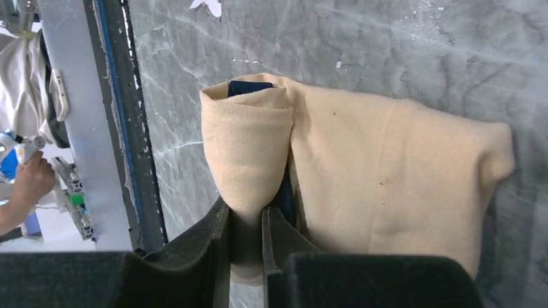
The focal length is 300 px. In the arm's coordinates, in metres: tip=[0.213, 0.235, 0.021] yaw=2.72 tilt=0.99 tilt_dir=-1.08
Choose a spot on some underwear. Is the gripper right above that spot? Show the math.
Underwear: at (375, 173)
Where the gripper would land: (266, 196)
Offset right in the picture ~ 0.065 m
Offset up in the picture ~ 0.034 m
Picture right, in the arm's axes = (cos(yaw), sin(yaw)) = (cos(2.72), sin(2.72)) = (-0.912, 0.409)
Picture up, in the arm's axes = (-sin(yaw), cos(yaw)) = (-0.409, -0.912)
Move = offset right * picture right + offset up * picture up = 0.065 * (-0.912, 0.409) + 0.034 * (-0.409, -0.912) = (-0.073, -0.004) m
New position = tip + move = (0.213, 0.235) + (-0.073, -0.004) = (0.140, 0.231) m
Distance to move = sqrt((-0.073)**2 + (-0.004)**2) = 0.073 m
Lined up (within 0.02 m)? 0.073 >= 0.02, so no
